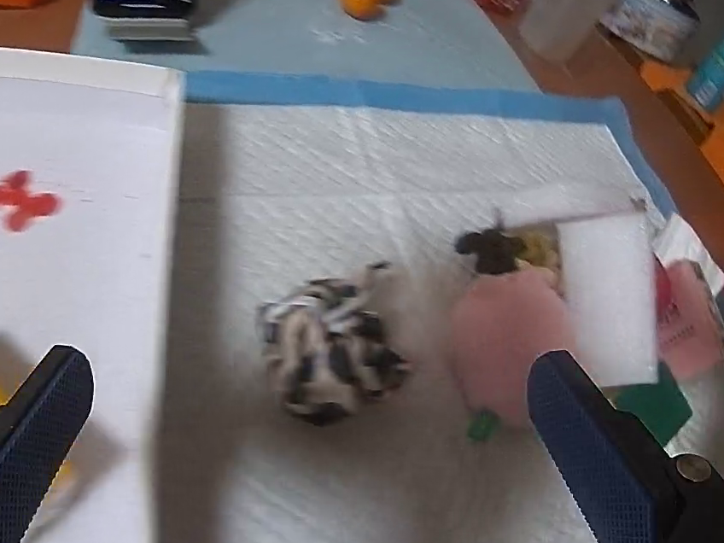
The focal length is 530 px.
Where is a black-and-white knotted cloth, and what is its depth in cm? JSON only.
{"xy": [329, 364], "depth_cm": 19.1}
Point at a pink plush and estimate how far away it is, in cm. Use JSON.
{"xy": [505, 338], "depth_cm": 22.0}
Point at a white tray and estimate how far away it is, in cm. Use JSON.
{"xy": [169, 133], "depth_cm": 23.5}
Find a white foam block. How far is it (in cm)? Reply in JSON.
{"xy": [611, 304], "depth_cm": 22.9}
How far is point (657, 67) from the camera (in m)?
0.619
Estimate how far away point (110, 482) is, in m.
0.166
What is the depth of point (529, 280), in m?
0.242
